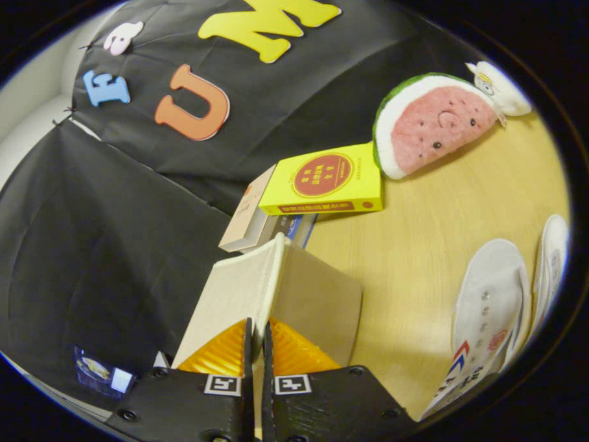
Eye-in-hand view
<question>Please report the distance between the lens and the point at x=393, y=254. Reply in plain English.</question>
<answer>The z-distance from the camera to the point at x=393, y=254 is 28.8 cm.</answer>
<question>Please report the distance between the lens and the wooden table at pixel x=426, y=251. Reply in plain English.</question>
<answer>The z-distance from the camera to the wooden table at pixel x=426, y=251 is 24.5 cm.</answer>
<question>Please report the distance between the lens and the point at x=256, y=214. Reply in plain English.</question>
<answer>The z-distance from the camera to the point at x=256, y=214 is 48.7 cm.</answer>
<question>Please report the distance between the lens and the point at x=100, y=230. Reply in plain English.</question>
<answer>The z-distance from the camera to the point at x=100, y=230 is 69.9 cm.</answer>
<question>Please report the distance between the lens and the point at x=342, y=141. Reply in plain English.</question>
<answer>The z-distance from the camera to the point at x=342, y=141 is 62.1 cm.</answer>
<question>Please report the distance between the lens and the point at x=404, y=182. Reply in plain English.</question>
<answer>The z-distance from the camera to the point at x=404, y=182 is 35.1 cm.</answer>
